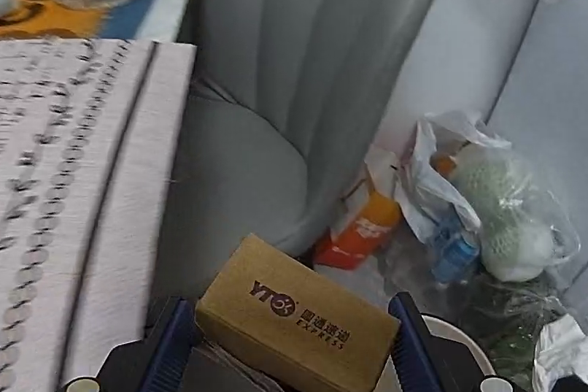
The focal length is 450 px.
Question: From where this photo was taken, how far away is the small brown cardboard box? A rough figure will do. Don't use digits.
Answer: Ten centimetres.

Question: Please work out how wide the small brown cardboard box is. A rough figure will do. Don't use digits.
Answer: Three centimetres.

